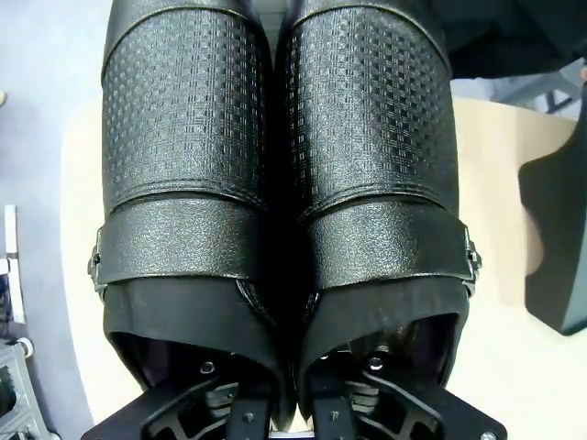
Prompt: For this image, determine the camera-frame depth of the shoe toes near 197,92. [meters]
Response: Roughly 0.099 meters from the viewpoint.

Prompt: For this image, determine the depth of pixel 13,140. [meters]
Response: Roughly 1.086 meters from the viewpoint.

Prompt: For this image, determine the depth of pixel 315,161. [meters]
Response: Roughly 0.107 meters from the viewpoint.

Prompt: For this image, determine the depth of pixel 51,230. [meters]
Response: Roughly 1.116 meters from the viewpoint.

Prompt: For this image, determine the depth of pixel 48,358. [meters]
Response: Roughly 1.097 meters from the viewpoint.

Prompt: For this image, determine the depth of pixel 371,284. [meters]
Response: Roughly 0.094 meters from the viewpoint.

